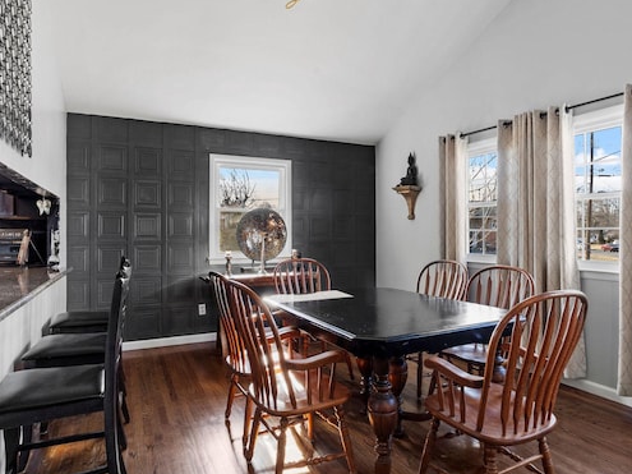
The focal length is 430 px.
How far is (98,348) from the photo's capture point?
2.14 metres

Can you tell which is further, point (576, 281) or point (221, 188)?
point (221, 188)

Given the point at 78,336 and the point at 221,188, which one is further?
the point at 221,188

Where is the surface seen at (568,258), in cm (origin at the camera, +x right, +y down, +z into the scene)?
(183, 16, 303)

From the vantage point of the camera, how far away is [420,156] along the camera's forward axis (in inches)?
182

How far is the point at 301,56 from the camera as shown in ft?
12.3

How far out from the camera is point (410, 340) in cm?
171

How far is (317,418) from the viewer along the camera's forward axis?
2.60 m

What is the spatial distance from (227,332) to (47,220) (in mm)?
2011

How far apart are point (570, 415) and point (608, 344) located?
643mm

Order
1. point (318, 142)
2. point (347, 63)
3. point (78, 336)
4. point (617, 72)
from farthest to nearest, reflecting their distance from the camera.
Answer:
point (318, 142), point (347, 63), point (617, 72), point (78, 336)

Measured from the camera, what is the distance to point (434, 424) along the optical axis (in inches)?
71.2

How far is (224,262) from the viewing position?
4.57 metres

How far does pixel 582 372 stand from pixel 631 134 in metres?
1.65

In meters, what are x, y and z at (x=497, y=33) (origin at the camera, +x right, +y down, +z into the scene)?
(1.58, -1.76, 3.71)

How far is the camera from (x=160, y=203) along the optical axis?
4.32 meters

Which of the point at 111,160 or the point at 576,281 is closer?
the point at 576,281

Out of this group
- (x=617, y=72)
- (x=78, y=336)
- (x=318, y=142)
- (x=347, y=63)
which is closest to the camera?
(x=78, y=336)

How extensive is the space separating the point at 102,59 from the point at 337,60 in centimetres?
194

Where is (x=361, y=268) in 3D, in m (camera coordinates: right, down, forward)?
(0.58, 0.40, 5.34)

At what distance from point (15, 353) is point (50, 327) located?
1.59 feet

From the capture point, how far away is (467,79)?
4.01 meters

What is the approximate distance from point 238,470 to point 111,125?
3.44 meters
